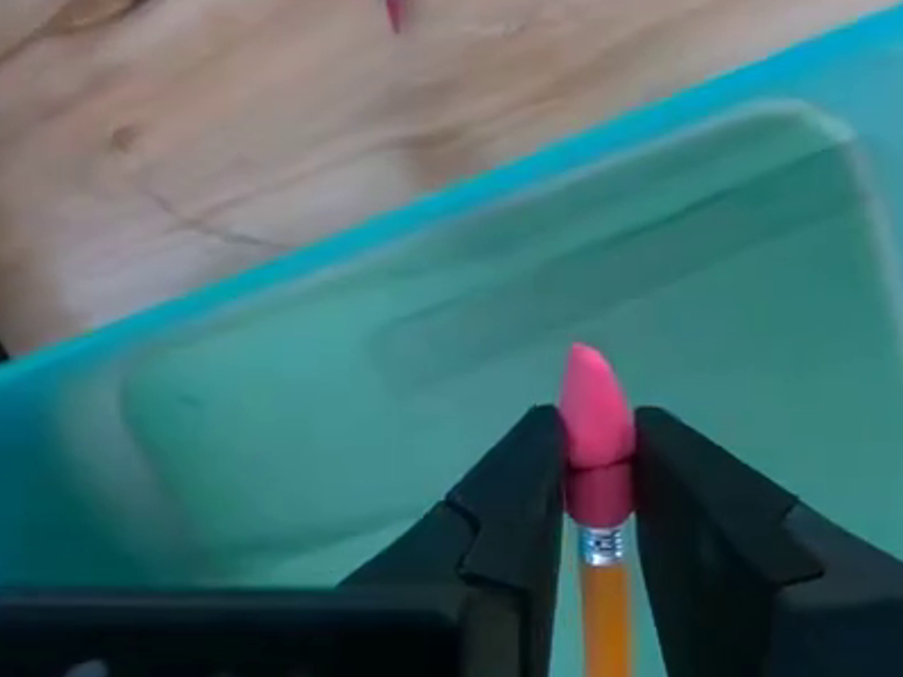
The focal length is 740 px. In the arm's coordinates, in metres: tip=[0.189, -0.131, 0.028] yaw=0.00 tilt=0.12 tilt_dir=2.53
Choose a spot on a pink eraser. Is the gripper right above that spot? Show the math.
Pink eraser: pixel (594, 408)
Where the gripper would land: (609, 445)
Error right in the picture ≈ -0.003 m
Error up in the picture ≈ 0.009 m
Picture right, in the arm's axes = (cos(yaw), sin(yaw)) = (cos(0.00), sin(0.00)) = (1.000, 0.000)
Picture up, in the arm's axes = (-sin(yaw), cos(yaw)) = (0.000, 1.000)
Move = error right × picture right + error up × picture up = -0.003 × (1.000, 0.000) + 0.009 × (0.000, 1.000) = (-0.003, 0.009) m
Target = tip + move = (0.189, -0.131) + (-0.003, 0.009) = (0.186, -0.122) m
Distance to move = √((-0.003)² + 0.009²) = 0.009 m
Lined up (within 0.02 m)? 0.009 < 0.02, so yes
